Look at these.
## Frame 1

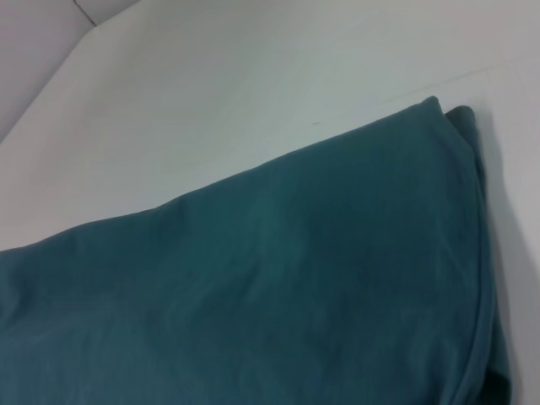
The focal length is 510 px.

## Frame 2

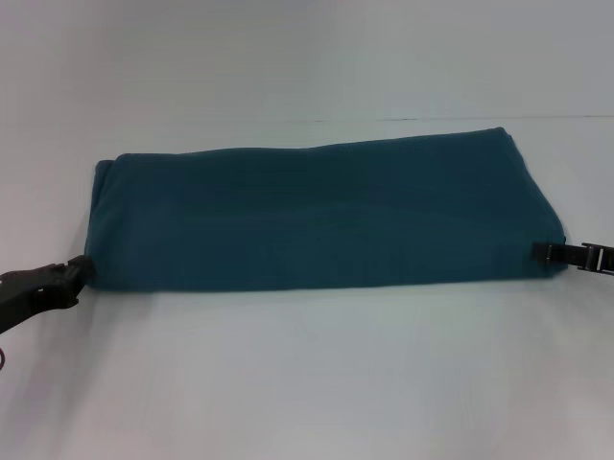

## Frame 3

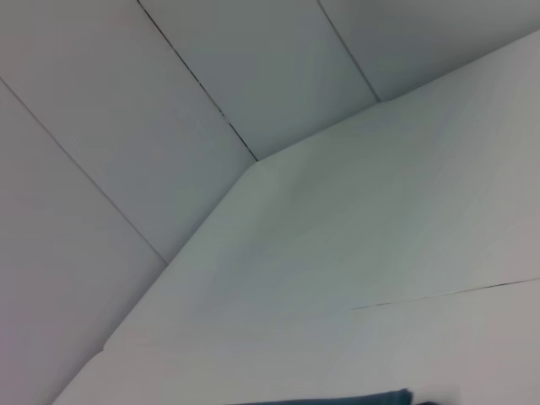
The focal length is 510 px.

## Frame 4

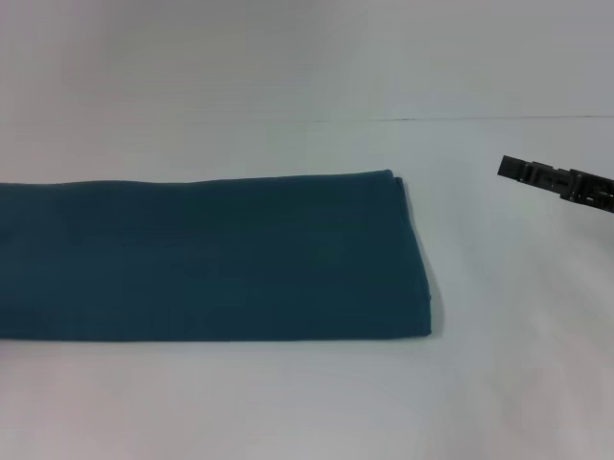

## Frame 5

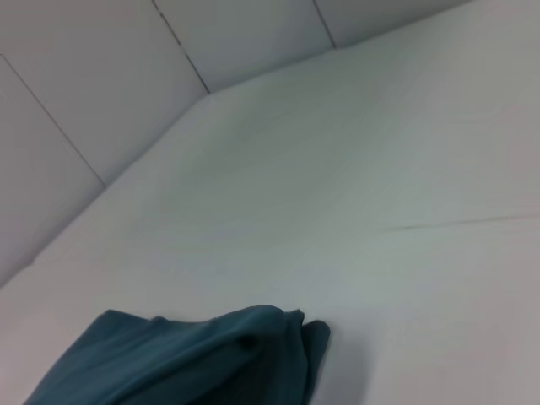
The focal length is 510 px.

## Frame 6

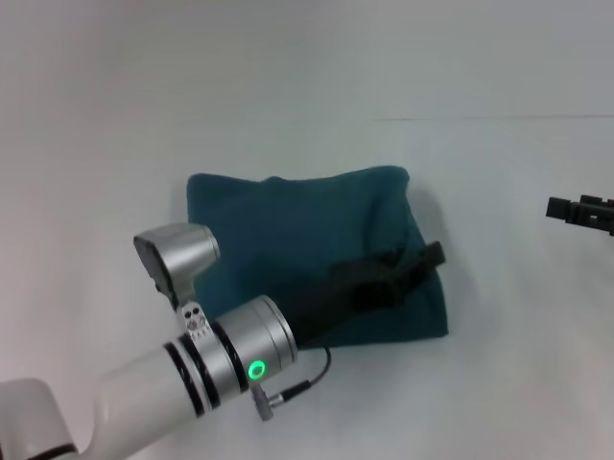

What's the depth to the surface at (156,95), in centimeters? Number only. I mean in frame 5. 116.2
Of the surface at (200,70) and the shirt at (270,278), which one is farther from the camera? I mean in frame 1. surface at (200,70)
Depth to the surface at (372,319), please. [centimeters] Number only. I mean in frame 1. 26.1
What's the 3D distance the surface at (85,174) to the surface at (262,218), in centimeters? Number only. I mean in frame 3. 35.4
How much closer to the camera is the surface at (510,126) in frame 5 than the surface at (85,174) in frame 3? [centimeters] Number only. 47.1
